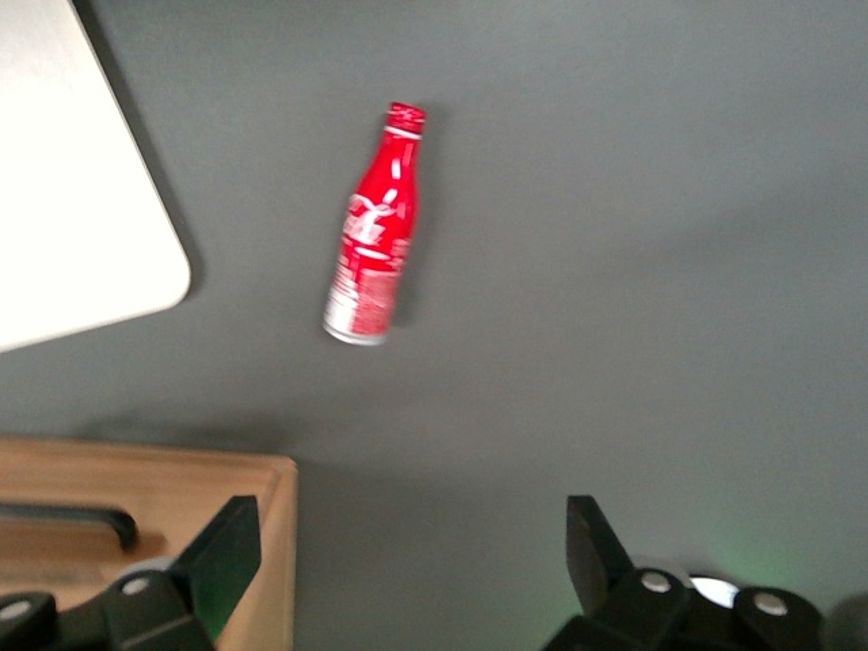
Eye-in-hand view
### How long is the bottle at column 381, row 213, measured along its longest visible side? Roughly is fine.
19cm, roughly.

